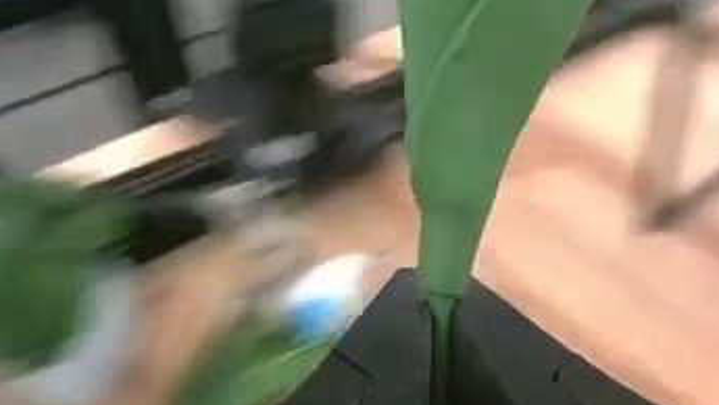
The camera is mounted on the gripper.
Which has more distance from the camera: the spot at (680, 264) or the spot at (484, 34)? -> The spot at (680, 264)
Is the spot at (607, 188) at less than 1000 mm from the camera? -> Yes
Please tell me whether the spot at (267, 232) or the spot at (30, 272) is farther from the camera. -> The spot at (267, 232)
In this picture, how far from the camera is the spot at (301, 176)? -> Approximately 515 mm
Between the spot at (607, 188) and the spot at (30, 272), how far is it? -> Approximately 367 mm
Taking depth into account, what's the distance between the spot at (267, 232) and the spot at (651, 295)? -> Approximately 243 mm
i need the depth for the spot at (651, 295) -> Approximately 398 mm
